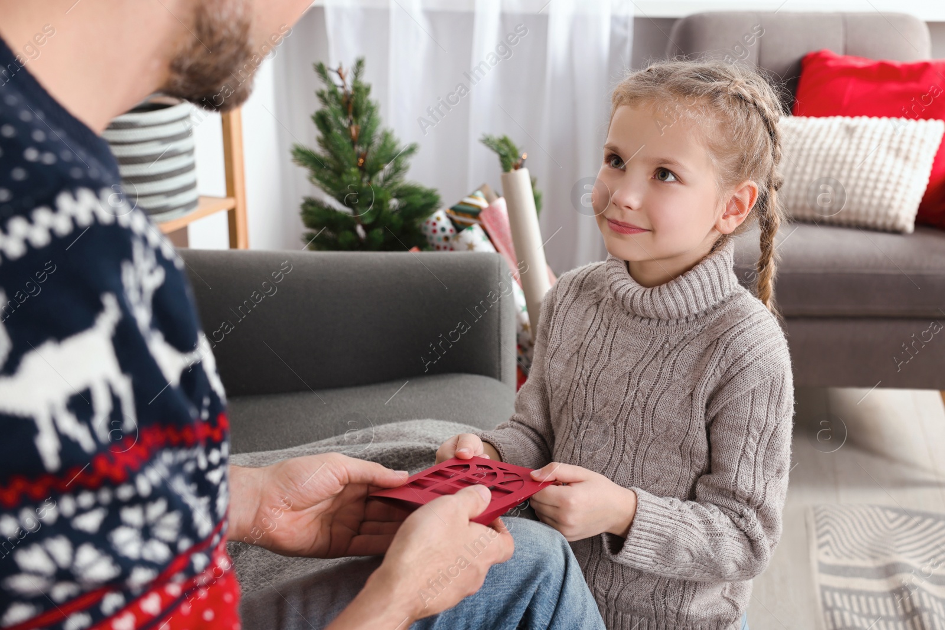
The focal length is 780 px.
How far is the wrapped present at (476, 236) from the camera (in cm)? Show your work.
Edge pixels: (451, 244), (494, 246)
Physical size ≈ 10.2 cm
Size in the image = √((494 - 451)² + (246 - 244)²) = 43 px
Distance = focal length · physical size / size in the image = 780 · 10.2 / 43 = 185.0 cm
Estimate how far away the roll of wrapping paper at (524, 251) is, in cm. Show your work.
Edge pixels: (504, 172), (536, 336)
Physical size ≈ 30.3 cm
Size in the image = √((536 - 504)² + (336 - 172)²) = 167 px
Distance = focal length · physical size / size in the image = 780 · 30.3 / 167 = 141.5 cm
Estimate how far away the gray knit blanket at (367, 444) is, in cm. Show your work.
Edge pixels: (241, 593), (477, 429)
Physical size ≈ 37.7 cm
Size in the image = √((477 - 241)² + (593 - 429)²) = 287 px
Distance = focal length · physical size / size in the image = 780 · 37.7 / 287 = 102.5 cm
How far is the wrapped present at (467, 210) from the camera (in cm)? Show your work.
Edge pixels: (452, 221), (486, 199)
Physical size ≈ 10.5 cm
Size in the image = √((486 - 452)² + (221 - 199)²) = 40 px
Distance = focal length · physical size / size in the image = 780 · 10.5 / 40 = 204.8 cm
